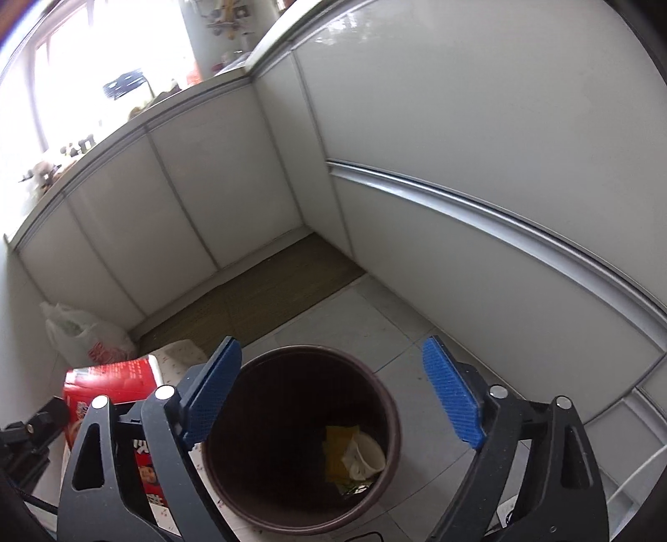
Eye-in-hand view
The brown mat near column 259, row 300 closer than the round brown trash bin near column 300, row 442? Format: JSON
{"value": false}
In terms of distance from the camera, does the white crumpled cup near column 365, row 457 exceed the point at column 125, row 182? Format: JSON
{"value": false}
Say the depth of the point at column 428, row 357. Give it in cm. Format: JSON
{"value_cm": 10.1}
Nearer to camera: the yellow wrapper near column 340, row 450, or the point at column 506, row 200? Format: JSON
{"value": "point at column 506, row 200"}
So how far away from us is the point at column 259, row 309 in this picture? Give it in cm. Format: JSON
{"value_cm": 86.8}
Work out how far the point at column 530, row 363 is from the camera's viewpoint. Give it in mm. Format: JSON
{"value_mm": 291}
